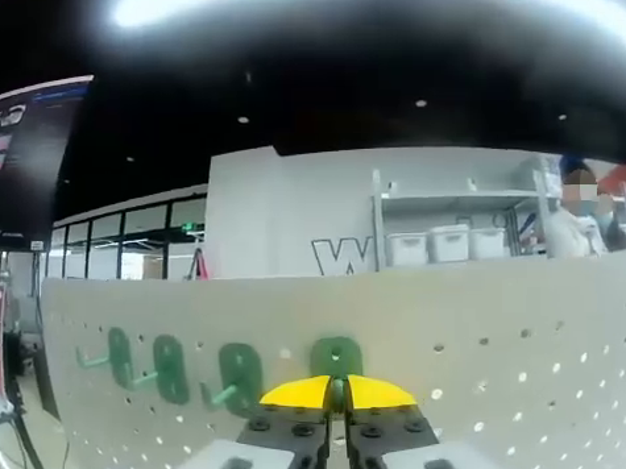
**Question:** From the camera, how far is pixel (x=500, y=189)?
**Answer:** 2.49 m.

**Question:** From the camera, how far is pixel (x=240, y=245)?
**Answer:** 2.67 m.

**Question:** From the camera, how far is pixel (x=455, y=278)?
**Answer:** 0.12 m.

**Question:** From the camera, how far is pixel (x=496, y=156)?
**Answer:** 2.57 m.

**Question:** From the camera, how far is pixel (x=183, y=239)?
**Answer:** 3.60 m.

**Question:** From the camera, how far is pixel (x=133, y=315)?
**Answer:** 0.15 m.

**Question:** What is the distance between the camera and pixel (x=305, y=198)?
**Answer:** 2.81 m.

